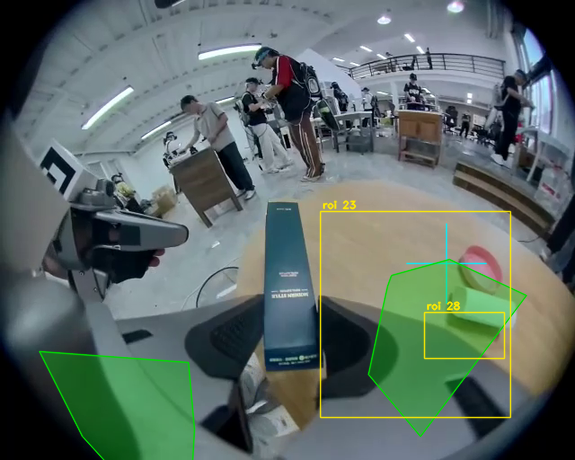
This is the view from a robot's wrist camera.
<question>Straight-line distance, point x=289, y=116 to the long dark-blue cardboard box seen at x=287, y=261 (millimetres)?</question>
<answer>1680</answer>
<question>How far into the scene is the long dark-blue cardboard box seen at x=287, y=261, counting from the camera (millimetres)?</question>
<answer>114</answer>
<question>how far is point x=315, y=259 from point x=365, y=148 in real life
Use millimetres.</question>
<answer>2899</answer>
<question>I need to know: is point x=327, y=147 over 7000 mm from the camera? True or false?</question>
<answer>False</answer>
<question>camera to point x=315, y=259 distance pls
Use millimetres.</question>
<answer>219</answer>
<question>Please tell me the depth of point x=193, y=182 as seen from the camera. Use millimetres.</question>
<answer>1103</answer>
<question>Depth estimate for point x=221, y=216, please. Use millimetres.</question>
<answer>1534</answer>
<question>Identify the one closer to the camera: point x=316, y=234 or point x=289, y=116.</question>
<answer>point x=316, y=234</answer>
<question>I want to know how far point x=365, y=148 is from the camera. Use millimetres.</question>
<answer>2184</answer>
